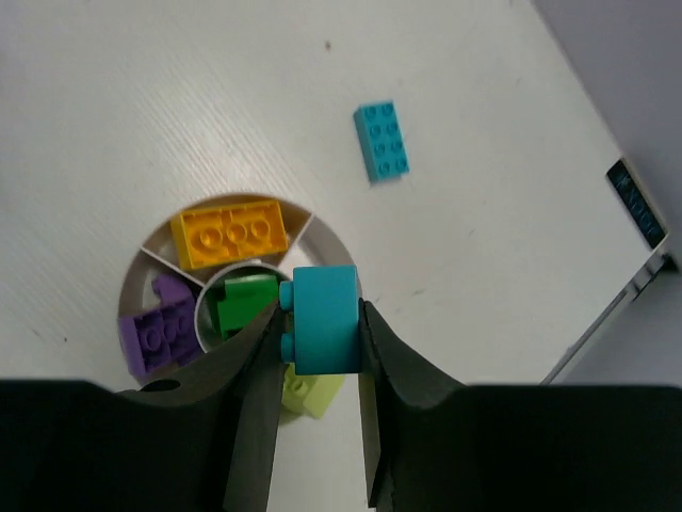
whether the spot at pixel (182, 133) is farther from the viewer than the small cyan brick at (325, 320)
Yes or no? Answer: yes
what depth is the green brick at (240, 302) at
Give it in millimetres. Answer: 241
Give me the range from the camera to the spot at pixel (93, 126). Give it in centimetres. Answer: 31.2
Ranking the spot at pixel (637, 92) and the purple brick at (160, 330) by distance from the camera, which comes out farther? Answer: spot at pixel (637, 92)
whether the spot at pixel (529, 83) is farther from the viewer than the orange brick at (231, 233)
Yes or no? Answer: yes
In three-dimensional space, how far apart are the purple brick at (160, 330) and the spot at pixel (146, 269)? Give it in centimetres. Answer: 3.9
